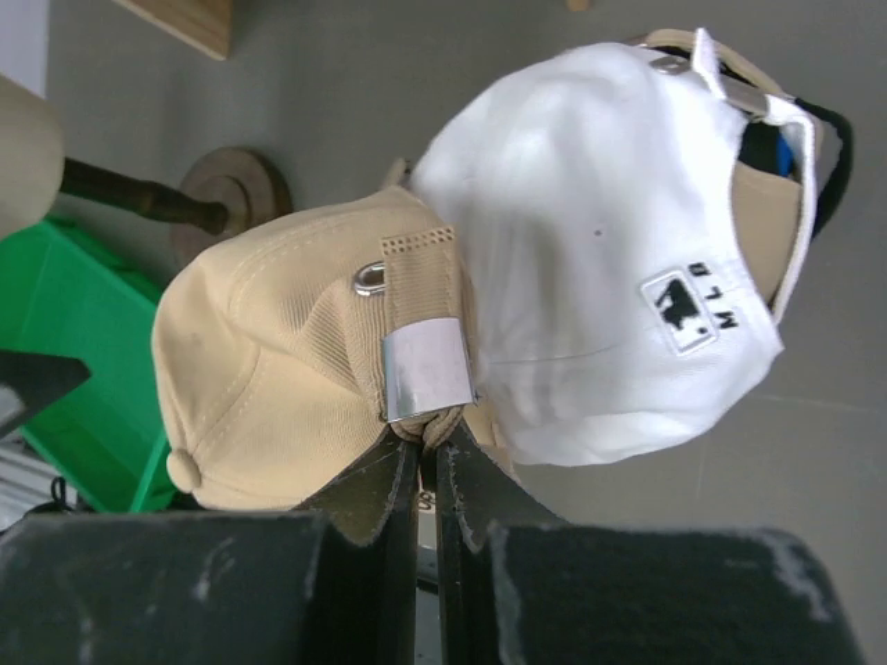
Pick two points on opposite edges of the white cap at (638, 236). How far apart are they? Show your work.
True span ≈ 16.5 cm
Edges: (575, 50), (705, 430)
Span in the image = √((705 - 575)² + (430 - 50)²) = 402 px
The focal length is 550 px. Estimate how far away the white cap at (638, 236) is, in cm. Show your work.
Distance from the camera = focal length · true span / span in the image = 550 · 16.5 / 402 = 22.6 cm
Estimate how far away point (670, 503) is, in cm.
42.0
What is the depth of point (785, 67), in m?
0.383
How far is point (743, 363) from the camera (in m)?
0.205
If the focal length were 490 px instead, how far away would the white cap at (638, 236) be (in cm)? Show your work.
Distance from the camera = focal length · true span / span in the image = 490 · 16.5 / 402 = 20.1 cm
